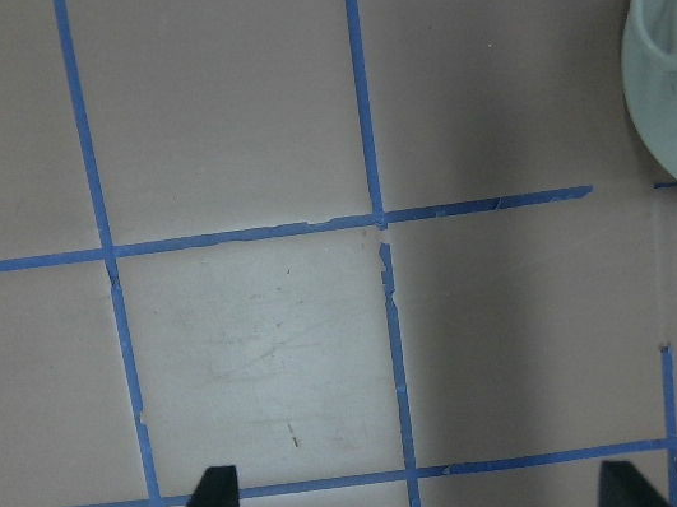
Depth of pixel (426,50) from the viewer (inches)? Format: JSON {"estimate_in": 19.2}
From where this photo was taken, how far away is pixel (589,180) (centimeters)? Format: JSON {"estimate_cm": 49.5}
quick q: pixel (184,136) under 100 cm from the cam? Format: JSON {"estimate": true}
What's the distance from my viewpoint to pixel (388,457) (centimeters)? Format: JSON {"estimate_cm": 53.7}
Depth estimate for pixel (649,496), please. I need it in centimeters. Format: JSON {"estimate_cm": 12.0}
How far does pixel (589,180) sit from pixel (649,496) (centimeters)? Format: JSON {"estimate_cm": 41.8}
